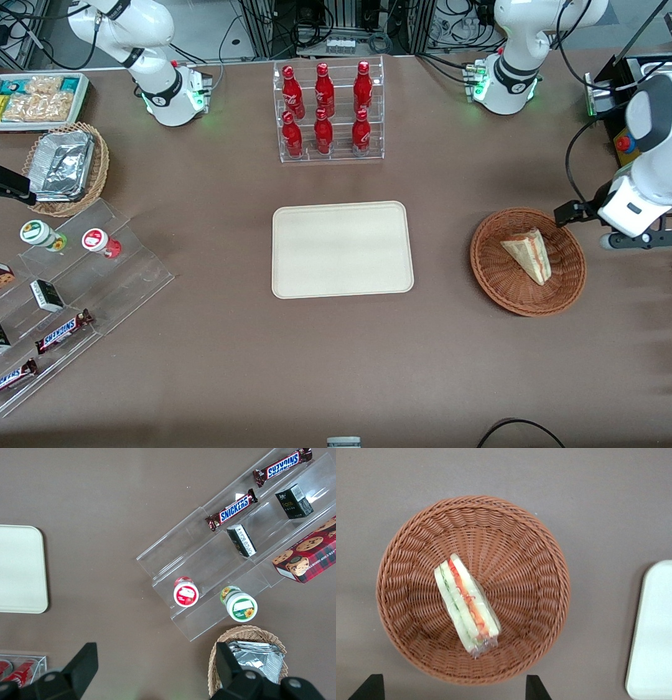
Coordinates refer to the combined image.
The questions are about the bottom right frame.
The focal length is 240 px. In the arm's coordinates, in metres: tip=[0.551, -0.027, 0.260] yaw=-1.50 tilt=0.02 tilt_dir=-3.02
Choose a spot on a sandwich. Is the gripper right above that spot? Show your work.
Sandwich: at (467, 604)
Spot straight below the gripper: (464, 619)
Error right in the picture: about 0.004 m
Error up in the picture: about 0.017 m
Picture right, in the arm's axes = (cos(yaw), sin(yaw)) = (cos(-1.50), sin(-1.50)) = (0.071, -0.997)
Picture up, in the arm's axes = (-sin(yaw), cos(yaw)) = (0.997, 0.071)
Move = error right * picture right + error up * picture up = 0.004 * (0.071, -0.997) + 0.017 * (0.997, 0.071) = (0.017, -0.003) m
Target = tip + move = (0.551, -0.027) + (0.017, -0.003) = (0.568, -0.030) m
Length of the move = sqrt(0.017^2 + (-0.003)^2) = 0.017 m
Lined up (within 0.02 m)? 0.017 < 0.02, so yes
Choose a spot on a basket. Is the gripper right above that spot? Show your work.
Basket: at (405, 572)
Spot straight below the gripper: (464, 619)
Error right in the picture: about -0.097 m
Error up in the picture: about 0.054 m
Picture right, in the arm's axes = (cos(yaw), sin(yaw)) = (cos(-1.50), sin(-1.50)) = (0.071, -0.997)
Picture up, in the arm's axes = (-sin(yaw), cos(yaw)) = (0.997, 0.071)
Move = error right * picture right + error up * picture up = -0.097 * (0.071, -0.997) + 0.054 * (0.997, 0.071) = (0.047, 0.101) m
Target = tip + move = (0.551, -0.027) + (0.047, 0.101) = (0.598, 0.074) m
Length of the move = sqrt(0.047^2 + 0.101^2) = 0.111 m
Lined up (within 0.02 m)? 0.111 >= 0.02, so no
